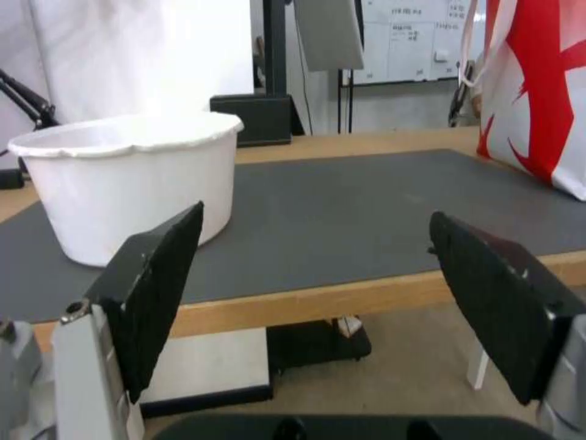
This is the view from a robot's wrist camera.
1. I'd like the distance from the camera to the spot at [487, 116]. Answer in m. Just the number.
0.55
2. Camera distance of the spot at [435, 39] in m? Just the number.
2.94
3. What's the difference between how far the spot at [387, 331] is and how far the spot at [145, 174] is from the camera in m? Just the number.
1.19
